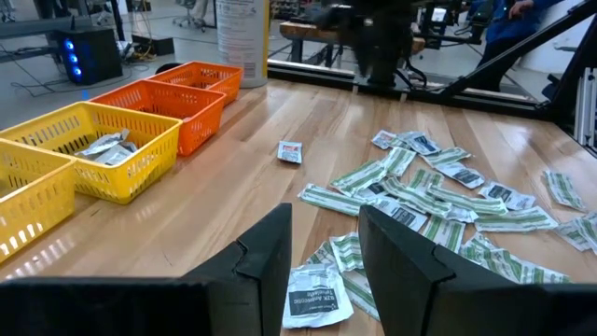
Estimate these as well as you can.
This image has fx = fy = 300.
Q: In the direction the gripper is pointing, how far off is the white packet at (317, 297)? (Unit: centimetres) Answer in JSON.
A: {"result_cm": 9.2}
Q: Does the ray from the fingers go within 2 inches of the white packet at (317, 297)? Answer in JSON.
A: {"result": false}
